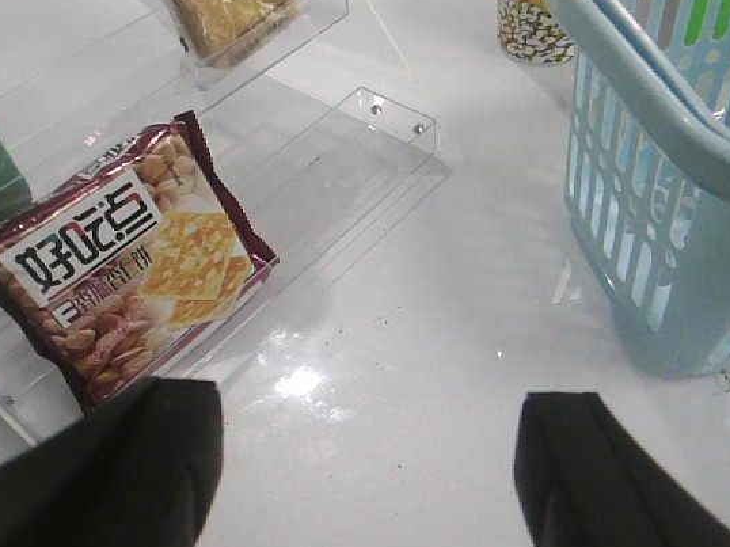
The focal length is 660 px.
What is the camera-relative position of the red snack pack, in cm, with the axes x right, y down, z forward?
(-13.1, -1.3, 37.2)
